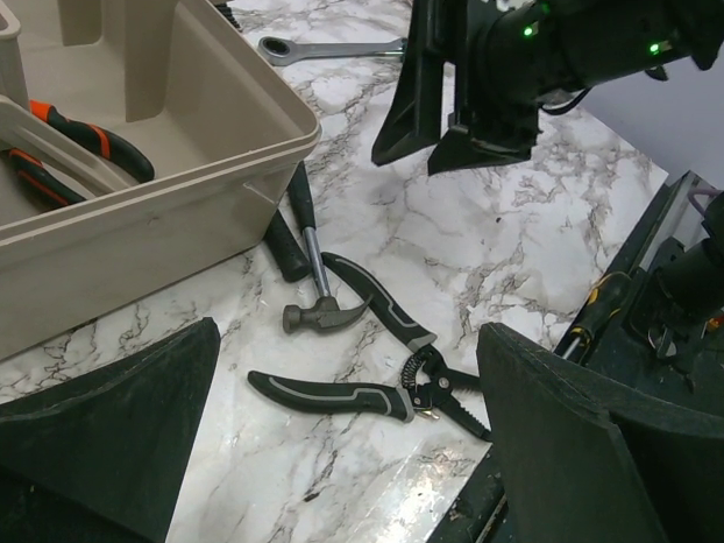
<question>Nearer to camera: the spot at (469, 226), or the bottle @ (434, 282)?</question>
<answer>no bottle visible</answer>
